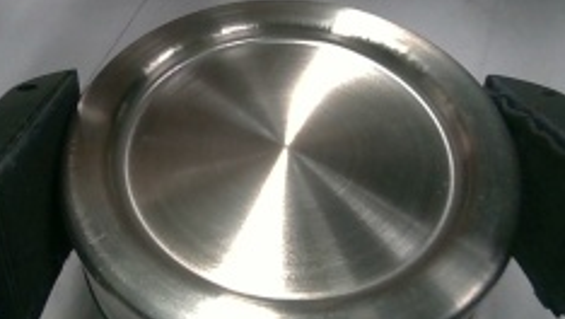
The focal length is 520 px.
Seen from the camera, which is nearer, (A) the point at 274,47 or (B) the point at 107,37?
(A) the point at 274,47

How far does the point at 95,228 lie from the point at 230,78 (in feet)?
0.115

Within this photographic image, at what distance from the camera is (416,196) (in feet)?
0.262

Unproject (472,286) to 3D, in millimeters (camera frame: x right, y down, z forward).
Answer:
(25, 17, 72)

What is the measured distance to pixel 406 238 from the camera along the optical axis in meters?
0.076

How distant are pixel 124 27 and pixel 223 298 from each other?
9.0cm

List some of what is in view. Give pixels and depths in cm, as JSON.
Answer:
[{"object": "lid", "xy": [283, 192], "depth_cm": 7.9}]

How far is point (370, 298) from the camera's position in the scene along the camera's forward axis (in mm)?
70

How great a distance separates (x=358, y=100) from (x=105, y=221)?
46mm

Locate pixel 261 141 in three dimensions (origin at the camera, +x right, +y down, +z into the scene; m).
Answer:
(-0.003, -0.003, 0.084)

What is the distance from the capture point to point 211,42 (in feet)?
0.315

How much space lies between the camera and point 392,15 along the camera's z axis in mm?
147

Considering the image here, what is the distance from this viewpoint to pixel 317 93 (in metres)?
0.091

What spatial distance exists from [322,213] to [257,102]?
0.076 feet

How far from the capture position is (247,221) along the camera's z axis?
0.250 ft

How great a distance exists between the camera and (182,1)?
0.141 metres

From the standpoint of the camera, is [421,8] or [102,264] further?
[421,8]

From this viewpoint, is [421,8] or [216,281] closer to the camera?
[216,281]
